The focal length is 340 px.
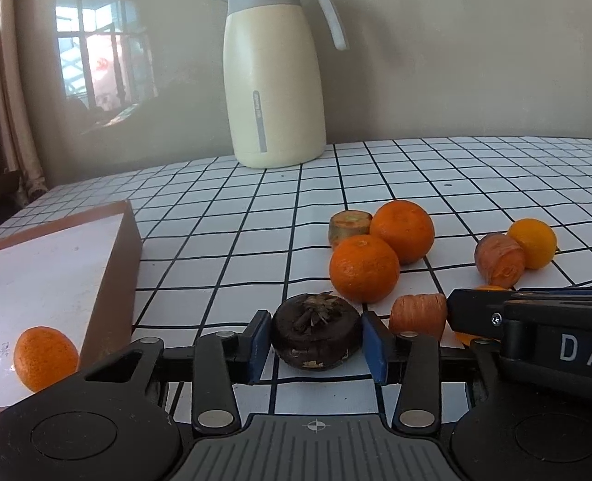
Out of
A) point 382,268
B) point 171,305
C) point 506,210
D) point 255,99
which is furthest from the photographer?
point 255,99

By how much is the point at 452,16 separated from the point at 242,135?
400 mm

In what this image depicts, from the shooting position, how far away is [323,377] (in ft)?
0.49

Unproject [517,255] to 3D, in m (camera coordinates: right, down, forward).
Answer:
(0.128, 0.009, 0.169)

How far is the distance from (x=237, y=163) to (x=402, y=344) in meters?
0.44

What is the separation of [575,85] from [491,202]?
0.48 m

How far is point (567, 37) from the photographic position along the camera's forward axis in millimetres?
412

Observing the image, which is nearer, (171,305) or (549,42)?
(171,305)

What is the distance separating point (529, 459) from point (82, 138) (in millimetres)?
753

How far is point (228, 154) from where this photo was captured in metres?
0.58

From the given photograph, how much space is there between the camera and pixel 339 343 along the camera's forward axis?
132mm

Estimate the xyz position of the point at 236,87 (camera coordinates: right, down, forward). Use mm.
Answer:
(-77, -193, 403)

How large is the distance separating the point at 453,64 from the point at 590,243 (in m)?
0.41

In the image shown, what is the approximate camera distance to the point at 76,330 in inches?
7.52

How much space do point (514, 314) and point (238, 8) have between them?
1.465ft

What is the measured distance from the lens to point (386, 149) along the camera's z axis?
47.2 centimetres

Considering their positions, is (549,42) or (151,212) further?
(549,42)

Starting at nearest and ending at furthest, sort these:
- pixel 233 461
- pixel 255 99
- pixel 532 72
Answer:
pixel 233 461
pixel 255 99
pixel 532 72

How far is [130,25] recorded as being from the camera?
47.4 centimetres

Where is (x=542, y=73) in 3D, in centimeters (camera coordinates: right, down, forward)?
(45.0, -31.1, 45.6)

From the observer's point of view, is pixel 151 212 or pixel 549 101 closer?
pixel 151 212

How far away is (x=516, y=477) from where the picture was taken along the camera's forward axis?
3.8 centimetres

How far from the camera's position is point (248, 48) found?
0.38 m
